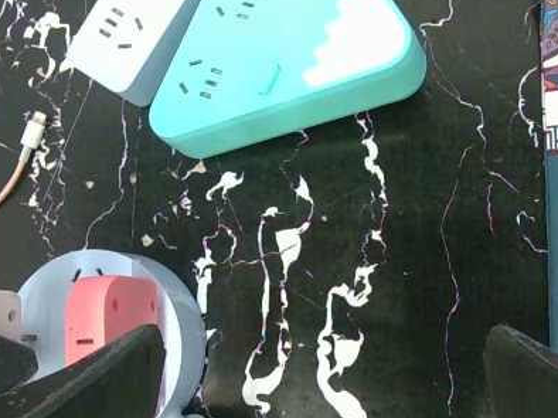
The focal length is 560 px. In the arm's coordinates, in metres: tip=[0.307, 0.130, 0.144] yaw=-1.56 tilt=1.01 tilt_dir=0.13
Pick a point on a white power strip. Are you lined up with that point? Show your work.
White power strip: pixel (123, 46)
Where the gripper would land, going straight down: (379, 339)
Offset right in the picture ≈ -0.124 m
Offset up in the picture ≈ 0.151 m
Picture right, in the arm's axes = (cos(yaw), sin(yaw)) = (cos(-1.56), sin(-1.56)) = (0.011, -1.000)
Picture up, in the arm's axes = (-sin(yaw), cos(yaw)) = (1.000, 0.011)
Move = offset right × picture right + offset up × picture up = -0.124 × (0.011, -1.000) + 0.151 × (1.000, 0.011) = (0.150, 0.126) m
New position = tip + move = (0.307, 0.130) + (0.150, 0.126) = (0.457, 0.256) m
Length of the move = √(0.150² + 0.126²) = 0.196 m
Lined up (within 0.02 m)? 0.196 ≥ 0.02, so no
